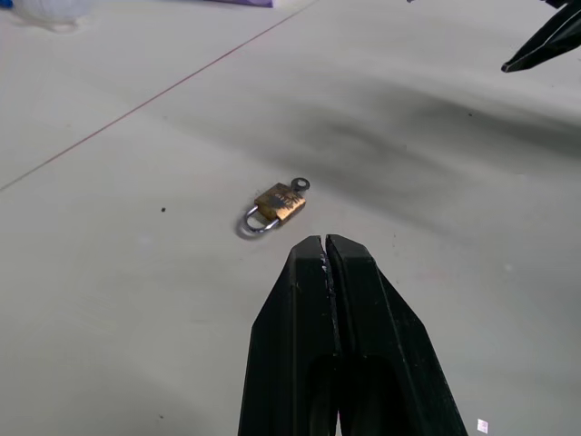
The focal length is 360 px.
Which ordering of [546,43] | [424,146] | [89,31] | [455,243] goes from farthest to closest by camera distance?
[89,31]
[424,146]
[455,243]
[546,43]

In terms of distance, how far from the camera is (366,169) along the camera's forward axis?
9.89 inches

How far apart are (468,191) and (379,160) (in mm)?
65

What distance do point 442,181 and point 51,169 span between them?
26.5 centimetres

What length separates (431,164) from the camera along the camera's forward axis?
25.9 cm

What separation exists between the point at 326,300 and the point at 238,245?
139 millimetres

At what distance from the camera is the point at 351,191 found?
23.7 cm

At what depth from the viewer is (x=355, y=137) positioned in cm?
27.4

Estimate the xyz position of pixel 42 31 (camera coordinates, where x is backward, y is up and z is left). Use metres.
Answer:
(-0.369, 0.197, 0.260)

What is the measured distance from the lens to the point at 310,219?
0.717 feet

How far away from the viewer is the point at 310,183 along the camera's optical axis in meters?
0.238

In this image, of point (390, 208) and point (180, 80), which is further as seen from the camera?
point (180, 80)

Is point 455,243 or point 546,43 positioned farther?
point 455,243

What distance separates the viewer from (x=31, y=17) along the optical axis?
374 millimetres

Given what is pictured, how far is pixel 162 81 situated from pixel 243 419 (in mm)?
321

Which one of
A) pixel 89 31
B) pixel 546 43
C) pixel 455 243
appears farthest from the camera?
pixel 89 31

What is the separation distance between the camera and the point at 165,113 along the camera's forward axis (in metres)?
0.281

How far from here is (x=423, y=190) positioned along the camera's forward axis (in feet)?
0.794

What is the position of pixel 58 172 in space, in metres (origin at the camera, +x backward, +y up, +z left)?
(-0.231, 0.031, 0.152)

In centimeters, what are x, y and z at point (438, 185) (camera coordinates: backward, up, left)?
(-24.6, 2.3, -10.2)

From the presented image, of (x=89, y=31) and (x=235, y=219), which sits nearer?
(x=235, y=219)

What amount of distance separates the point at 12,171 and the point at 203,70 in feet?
0.590
